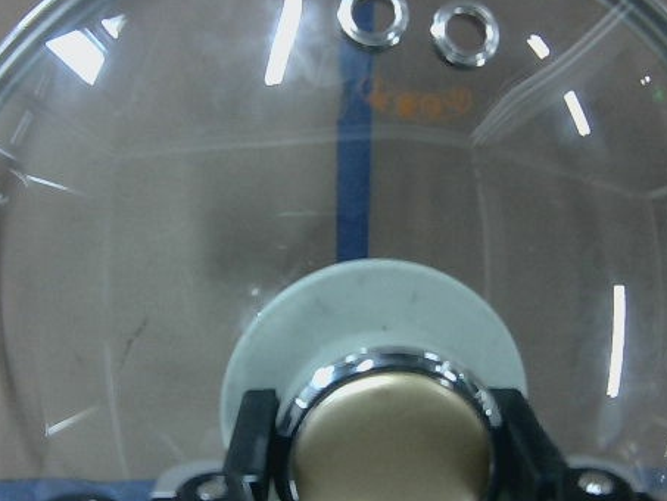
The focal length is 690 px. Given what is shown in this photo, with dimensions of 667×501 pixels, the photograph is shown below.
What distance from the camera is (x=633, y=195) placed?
193 millimetres

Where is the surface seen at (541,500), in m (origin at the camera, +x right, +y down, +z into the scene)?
(0.035, 0.042, 0.115)

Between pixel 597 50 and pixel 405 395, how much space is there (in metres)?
0.113

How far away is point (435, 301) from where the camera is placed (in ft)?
0.515

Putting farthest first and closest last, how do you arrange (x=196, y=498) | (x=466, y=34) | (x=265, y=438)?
(x=466, y=34) > (x=265, y=438) > (x=196, y=498)

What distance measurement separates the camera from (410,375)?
13.3 cm

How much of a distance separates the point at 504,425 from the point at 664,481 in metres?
0.101

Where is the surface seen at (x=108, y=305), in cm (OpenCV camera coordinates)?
(-6.2, 1.5, 18.8)

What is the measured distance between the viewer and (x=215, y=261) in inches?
7.41

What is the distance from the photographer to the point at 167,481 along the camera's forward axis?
11.8 cm

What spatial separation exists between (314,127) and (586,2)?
7.9 centimetres

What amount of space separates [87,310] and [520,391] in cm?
11.5

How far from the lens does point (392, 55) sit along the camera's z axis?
0.182 m

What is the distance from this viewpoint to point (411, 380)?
0.434ft

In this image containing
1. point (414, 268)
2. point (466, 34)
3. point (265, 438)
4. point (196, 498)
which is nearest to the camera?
point (196, 498)

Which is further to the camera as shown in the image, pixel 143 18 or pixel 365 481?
pixel 143 18

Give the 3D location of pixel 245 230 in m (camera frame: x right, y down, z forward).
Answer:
(-0.024, -0.005, 0.187)

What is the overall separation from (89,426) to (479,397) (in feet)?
0.379

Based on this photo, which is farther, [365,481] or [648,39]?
[648,39]

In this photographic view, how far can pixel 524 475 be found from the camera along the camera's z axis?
123 mm

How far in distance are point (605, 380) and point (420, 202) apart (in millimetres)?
77

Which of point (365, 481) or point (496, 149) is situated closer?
point (365, 481)

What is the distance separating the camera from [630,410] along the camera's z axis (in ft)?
0.667
